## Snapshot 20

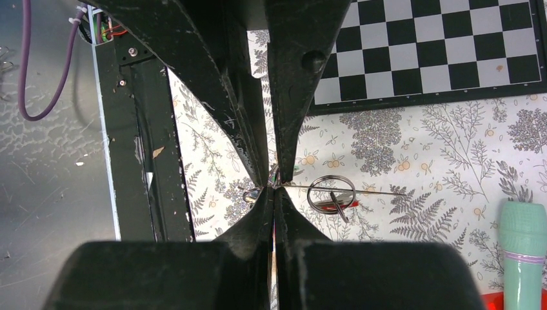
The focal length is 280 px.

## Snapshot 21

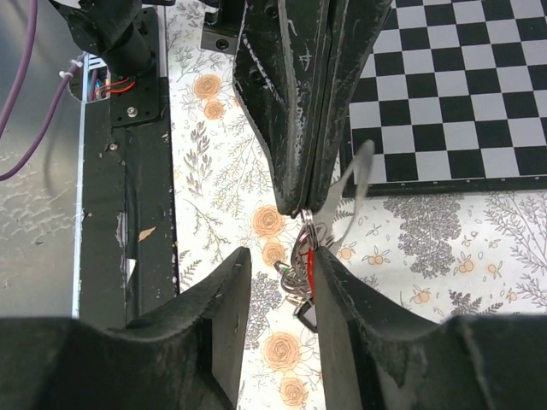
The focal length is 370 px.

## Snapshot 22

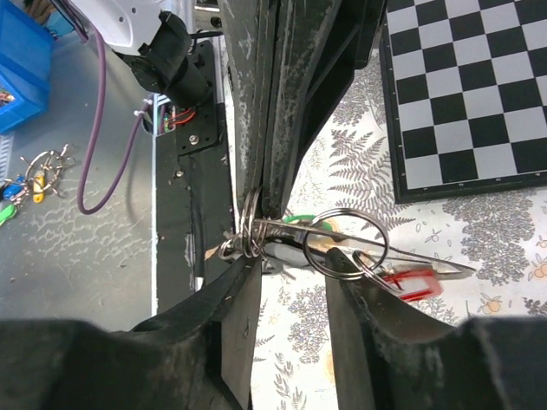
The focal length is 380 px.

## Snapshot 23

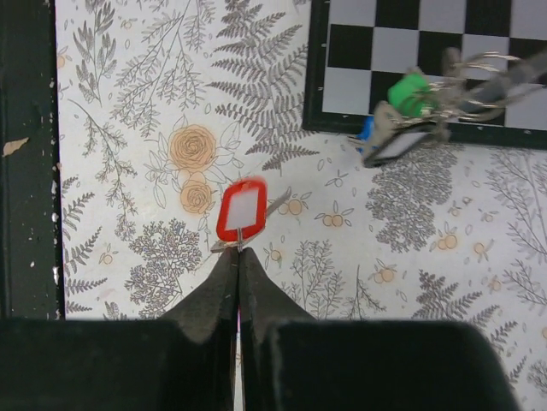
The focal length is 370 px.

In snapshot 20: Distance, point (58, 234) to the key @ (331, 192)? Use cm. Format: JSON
{"estimate_cm": 45.6}
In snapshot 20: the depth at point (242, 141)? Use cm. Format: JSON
{"estimate_cm": 12.1}
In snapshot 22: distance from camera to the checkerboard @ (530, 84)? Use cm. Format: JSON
{"estimate_cm": 38.2}
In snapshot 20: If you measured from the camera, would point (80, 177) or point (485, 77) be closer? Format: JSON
{"estimate": "point (485, 77)"}
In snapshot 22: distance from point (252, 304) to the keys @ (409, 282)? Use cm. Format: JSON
{"estimate_cm": 30.2}
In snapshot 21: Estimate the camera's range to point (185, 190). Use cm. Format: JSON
{"estimate_cm": 47.1}
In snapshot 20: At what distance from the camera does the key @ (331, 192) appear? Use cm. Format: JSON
{"estimate_cm": 39.9}
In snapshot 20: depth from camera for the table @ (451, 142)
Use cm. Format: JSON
{"estimate_cm": 38.1}
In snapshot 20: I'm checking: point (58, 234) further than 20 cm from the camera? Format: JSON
{"estimate": true}
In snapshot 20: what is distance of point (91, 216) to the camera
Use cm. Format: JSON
{"estimate_cm": 45.6}
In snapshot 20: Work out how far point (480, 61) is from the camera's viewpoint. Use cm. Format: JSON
{"estimate_cm": 36.4}
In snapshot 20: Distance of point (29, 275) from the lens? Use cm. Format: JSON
{"estimate_cm": 46.6}
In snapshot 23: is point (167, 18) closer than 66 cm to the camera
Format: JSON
{"estimate": true}
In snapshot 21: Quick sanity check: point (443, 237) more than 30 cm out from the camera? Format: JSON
{"estimate": true}
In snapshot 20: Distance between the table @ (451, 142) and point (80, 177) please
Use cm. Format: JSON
{"estimate_cm": 58.0}
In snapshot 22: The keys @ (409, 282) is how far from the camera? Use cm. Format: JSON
{"estimate_cm": 38.2}
